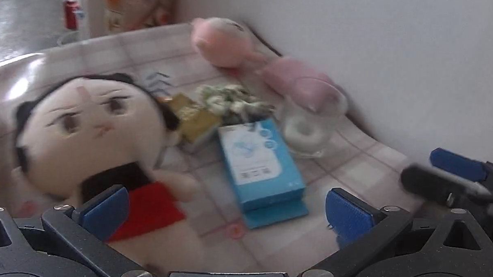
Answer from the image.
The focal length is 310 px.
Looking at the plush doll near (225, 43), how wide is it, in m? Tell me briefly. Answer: Width-wise, the plush doll near (225, 43) comes in at 0.094 m.
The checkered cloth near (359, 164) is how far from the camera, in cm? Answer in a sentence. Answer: Along the camera's viewing axis, the checkered cloth near (359, 164) is 34.7 cm out.
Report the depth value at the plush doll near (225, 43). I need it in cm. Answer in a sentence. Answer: The range from the camera to the plush doll near (225, 43) is 43.6 cm.
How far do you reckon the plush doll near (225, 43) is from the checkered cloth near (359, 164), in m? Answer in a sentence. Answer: The plush doll near (225, 43) and the checkered cloth near (359, 164) sit about 0.249 m from each other.
